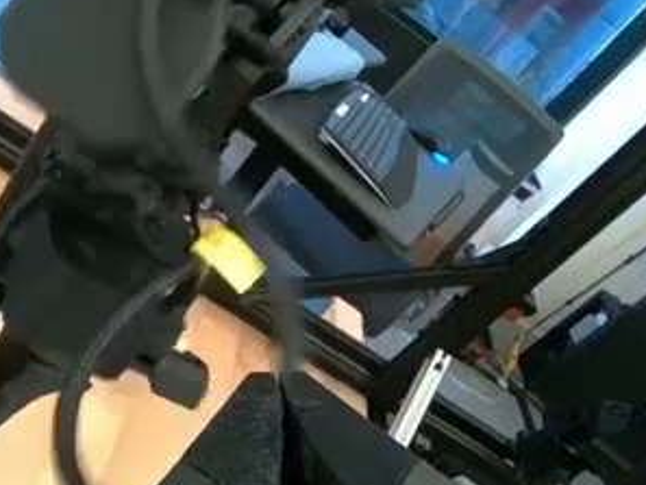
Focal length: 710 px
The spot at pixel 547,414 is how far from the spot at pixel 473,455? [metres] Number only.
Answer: 2.68
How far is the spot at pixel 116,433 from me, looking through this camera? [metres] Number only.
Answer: 0.58
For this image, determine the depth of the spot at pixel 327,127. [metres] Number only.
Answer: 1.23
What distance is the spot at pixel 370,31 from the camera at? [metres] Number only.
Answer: 2.09
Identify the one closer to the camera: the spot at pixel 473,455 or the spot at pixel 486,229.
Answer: spot at pixel 473,455
